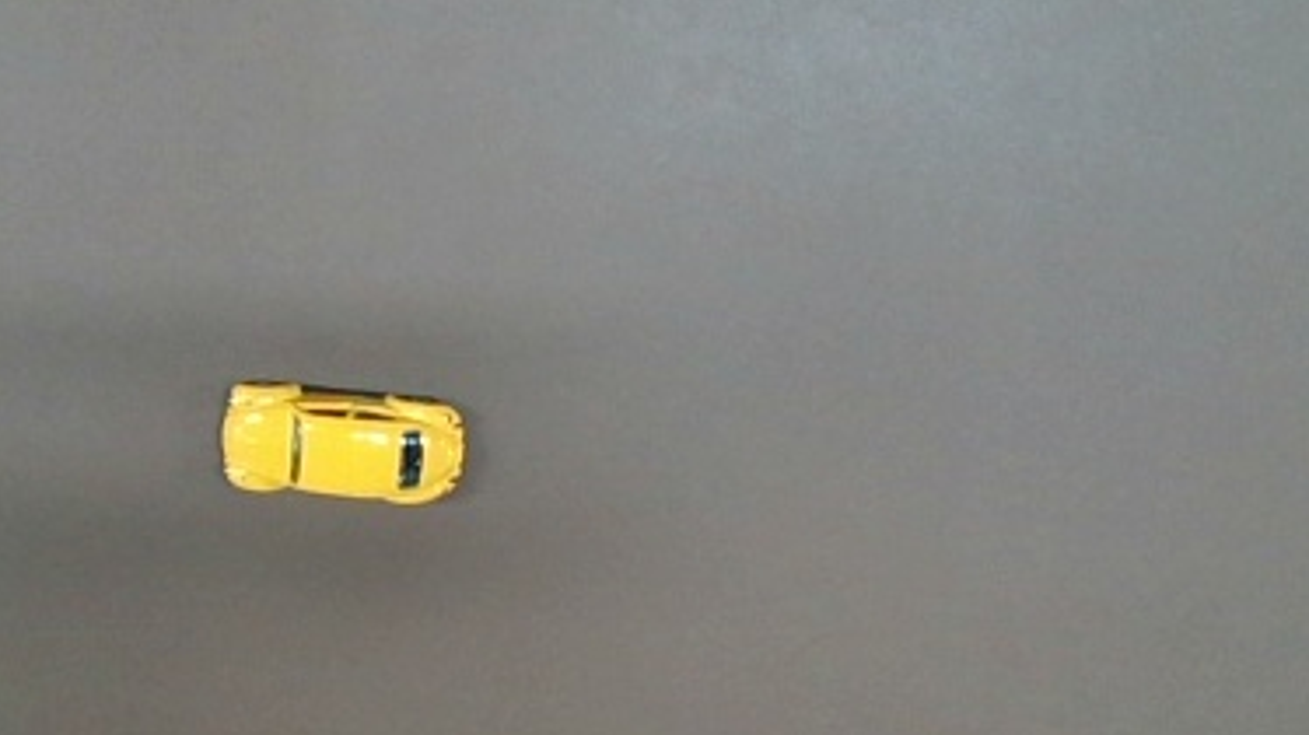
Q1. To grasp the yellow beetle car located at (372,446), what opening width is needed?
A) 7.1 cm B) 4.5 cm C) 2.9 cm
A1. B

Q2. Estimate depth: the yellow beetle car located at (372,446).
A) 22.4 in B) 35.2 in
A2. A

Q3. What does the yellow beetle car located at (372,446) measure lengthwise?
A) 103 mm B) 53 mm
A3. A

